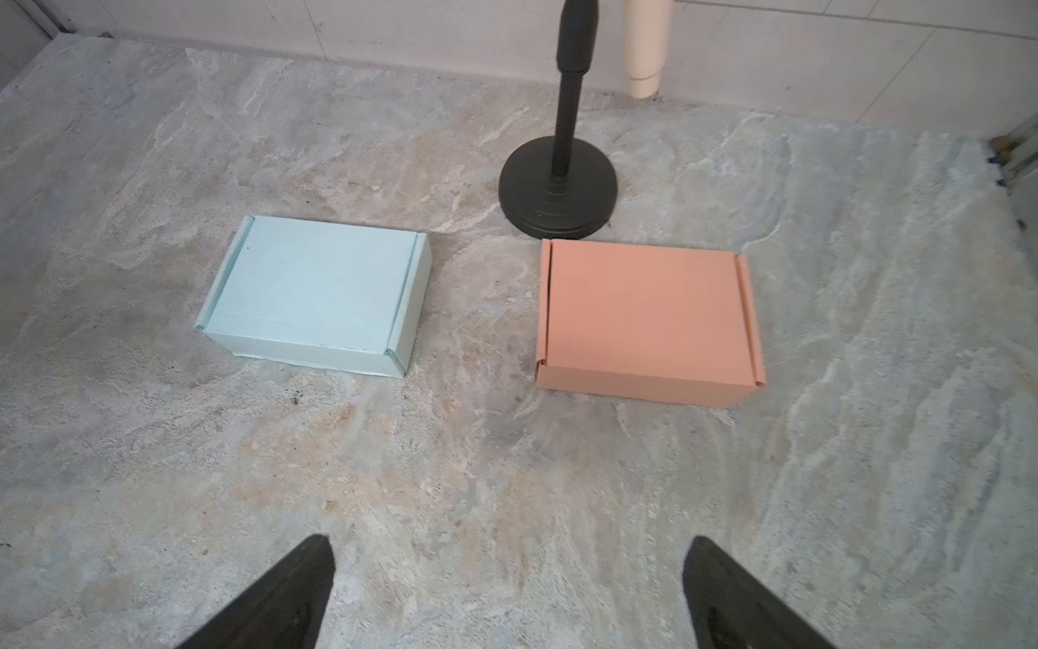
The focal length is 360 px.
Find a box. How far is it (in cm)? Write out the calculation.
Position in the image: (646, 312)
Edge pixels: (540, 315), (758, 332)
Size in the image = √((758 − 540)² + (332 − 315)²) = 219 px
True size ≈ 15.4 cm
Depth = focal length × true size / size in the image = 360 × 15.4 / 219 = 25.3 cm
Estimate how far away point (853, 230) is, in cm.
33.8
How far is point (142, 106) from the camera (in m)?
0.43
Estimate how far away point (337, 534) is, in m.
0.26
